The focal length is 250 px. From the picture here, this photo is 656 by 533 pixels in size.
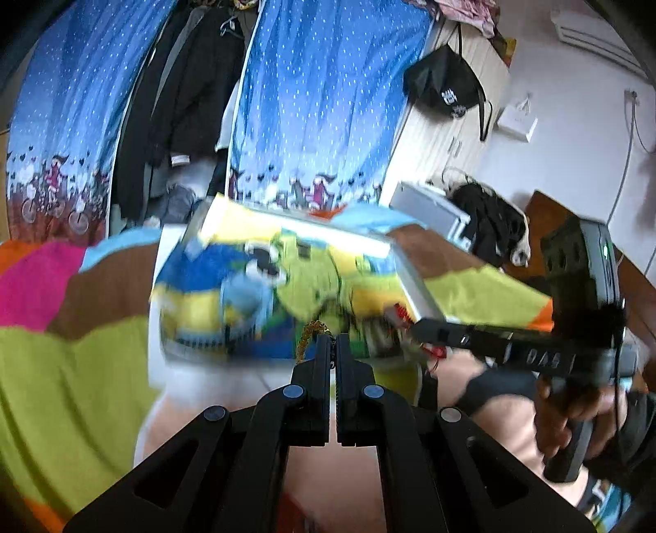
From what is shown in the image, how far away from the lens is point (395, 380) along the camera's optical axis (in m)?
0.27

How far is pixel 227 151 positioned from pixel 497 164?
1494 mm

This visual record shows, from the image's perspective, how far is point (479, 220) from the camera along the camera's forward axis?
85.3 centimetres

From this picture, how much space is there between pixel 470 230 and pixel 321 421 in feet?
3.26

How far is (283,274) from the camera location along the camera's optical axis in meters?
0.32

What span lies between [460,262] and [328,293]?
0.42 metres

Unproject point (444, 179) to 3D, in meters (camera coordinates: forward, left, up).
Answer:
(1.108, -0.580, 0.487)

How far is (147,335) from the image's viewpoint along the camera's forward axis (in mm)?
189

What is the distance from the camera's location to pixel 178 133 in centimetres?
62.5

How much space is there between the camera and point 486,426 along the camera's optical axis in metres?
0.28

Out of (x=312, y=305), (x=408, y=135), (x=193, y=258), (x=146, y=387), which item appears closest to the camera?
(x=146, y=387)

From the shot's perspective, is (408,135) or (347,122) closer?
(347,122)

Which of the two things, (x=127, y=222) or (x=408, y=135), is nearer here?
(x=127, y=222)

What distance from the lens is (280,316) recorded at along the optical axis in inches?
10.62

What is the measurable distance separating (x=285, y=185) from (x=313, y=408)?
0.91 metres

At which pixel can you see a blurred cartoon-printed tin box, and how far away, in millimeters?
(283,279), 315 millimeters

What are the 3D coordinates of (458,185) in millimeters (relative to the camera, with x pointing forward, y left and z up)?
(1040, -618, 437)

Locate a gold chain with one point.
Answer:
(306, 338)

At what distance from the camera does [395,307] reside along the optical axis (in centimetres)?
28.4
